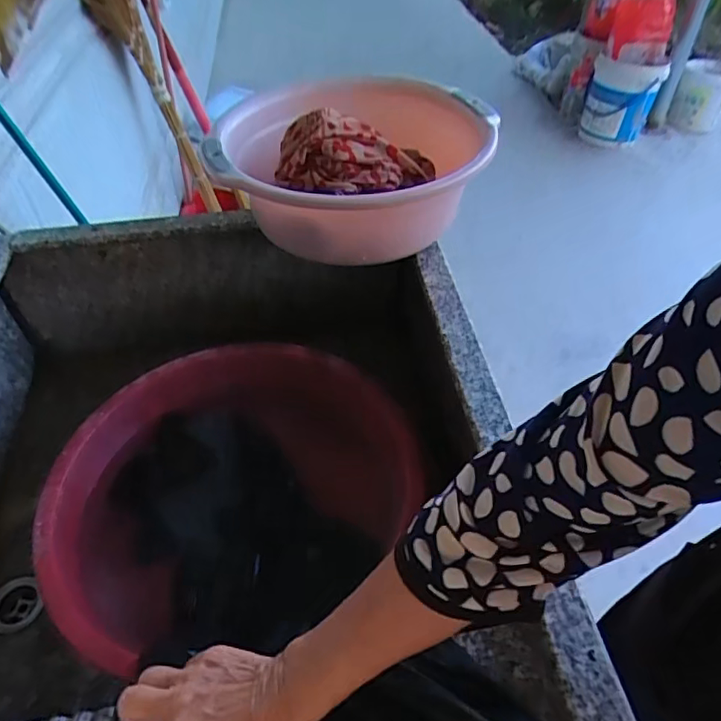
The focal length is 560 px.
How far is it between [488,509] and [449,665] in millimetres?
153

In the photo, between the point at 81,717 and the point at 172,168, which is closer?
the point at 81,717

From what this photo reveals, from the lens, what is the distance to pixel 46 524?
1.764 ft

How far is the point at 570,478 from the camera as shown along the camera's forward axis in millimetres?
274

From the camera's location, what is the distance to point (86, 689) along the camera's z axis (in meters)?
0.553

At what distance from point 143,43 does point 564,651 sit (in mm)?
1397

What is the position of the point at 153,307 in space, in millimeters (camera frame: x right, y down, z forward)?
(-295, -76, 797)

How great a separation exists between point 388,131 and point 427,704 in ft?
2.026

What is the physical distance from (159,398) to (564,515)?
0.497 m

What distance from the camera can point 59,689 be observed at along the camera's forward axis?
21.65 inches

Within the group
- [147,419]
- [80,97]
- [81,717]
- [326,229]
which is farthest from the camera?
[80,97]

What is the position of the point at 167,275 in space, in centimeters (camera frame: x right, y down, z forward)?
(-26.1, -11.5, 75.7)

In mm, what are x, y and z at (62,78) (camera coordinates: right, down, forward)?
(-564, -533, 1059)

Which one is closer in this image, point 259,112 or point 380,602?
point 380,602

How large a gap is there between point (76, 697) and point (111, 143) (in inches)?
44.19

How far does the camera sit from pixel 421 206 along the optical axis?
571mm

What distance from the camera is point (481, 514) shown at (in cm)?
31.4

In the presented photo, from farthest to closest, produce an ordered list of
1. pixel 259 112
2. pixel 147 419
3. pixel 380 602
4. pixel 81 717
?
pixel 259 112
pixel 147 419
pixel 81 717
pixel 380 602

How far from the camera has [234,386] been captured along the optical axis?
64.4 centimetres

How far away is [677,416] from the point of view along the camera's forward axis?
228 mm

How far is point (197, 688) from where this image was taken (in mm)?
355

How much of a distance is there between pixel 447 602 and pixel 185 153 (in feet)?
5.186

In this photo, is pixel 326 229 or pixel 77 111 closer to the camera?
pixel 326 229
